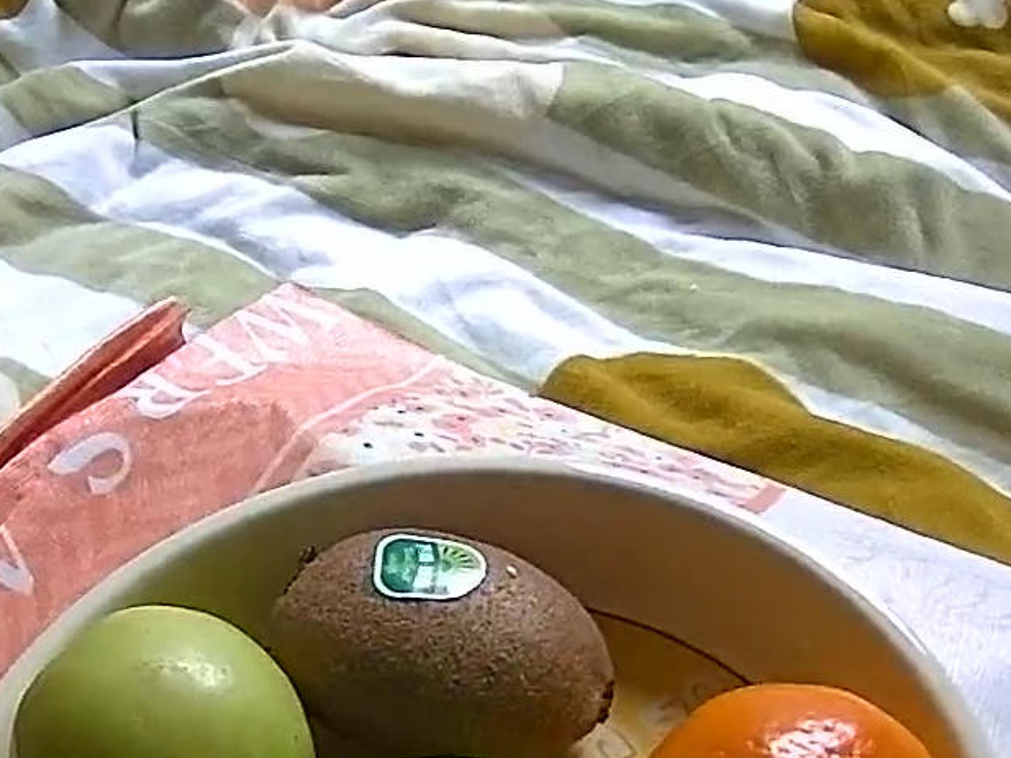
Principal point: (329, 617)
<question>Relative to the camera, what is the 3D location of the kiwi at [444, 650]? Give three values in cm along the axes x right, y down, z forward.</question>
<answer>(1.5, 2.7, 21.7)</answer>
